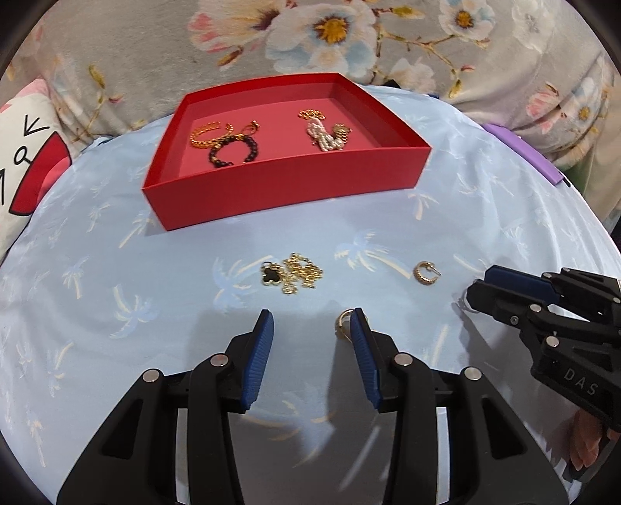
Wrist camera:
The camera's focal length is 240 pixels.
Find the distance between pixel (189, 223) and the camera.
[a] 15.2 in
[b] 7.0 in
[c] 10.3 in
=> b
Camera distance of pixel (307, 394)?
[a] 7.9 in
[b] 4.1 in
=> b
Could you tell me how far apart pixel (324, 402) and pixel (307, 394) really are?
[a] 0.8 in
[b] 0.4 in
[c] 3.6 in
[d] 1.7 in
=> b
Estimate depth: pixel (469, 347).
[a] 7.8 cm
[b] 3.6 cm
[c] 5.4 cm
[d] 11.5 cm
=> d
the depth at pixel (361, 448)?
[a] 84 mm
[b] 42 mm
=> a
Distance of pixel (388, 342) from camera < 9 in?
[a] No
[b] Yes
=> b
